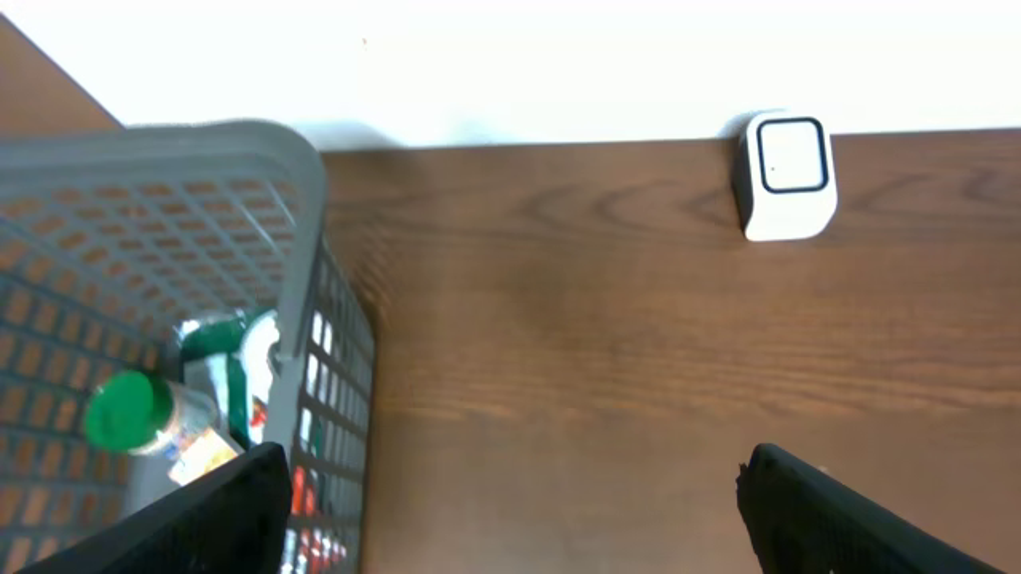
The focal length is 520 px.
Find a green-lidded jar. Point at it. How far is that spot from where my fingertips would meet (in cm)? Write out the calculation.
Where the fingertips would meet: at (508, 470), depth ≈ 9.5 cm
Green-lidded jar: at (147, 415), depth ≈ 44.0 cm
Ahead = object depth - fingertip depth = 44.0 - 9.5 = 34.5 cm
Right of the fingertips ≈ -31.3 cm
Down from the fingertips ≈ 7.6 cm
Total distance = √(ahead² + right² + down²) = √(34.5² + (-31.3)² + 7.6²) = 47.2 cm
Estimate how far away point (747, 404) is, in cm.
52.8
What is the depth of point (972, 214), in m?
0.59
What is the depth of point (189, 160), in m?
0.36
